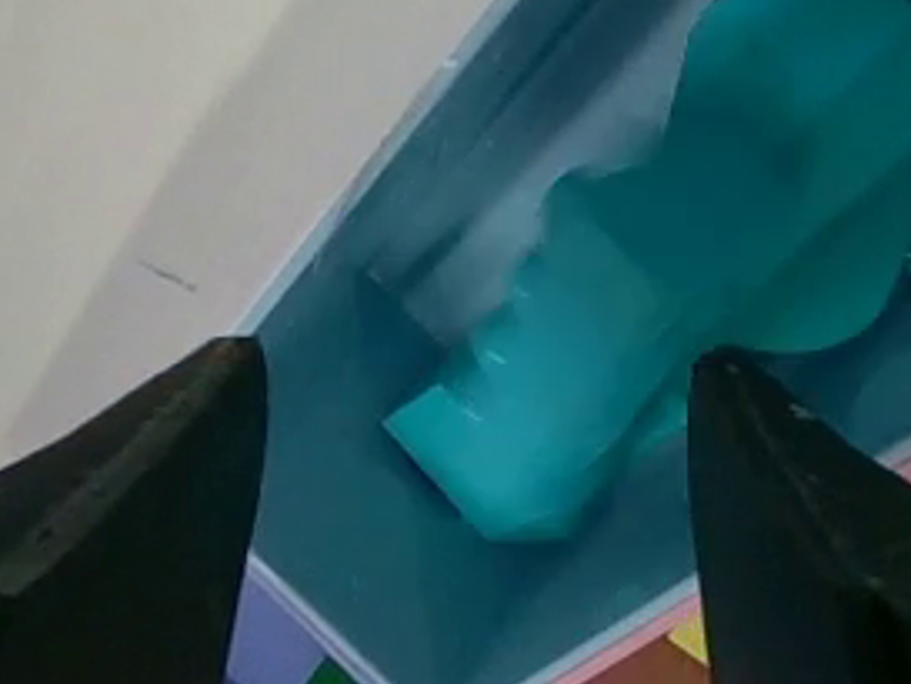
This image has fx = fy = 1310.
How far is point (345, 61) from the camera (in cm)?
25.9
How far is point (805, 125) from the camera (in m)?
0.18
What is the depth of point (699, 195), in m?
0.19
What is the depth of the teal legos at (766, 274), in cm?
19.9
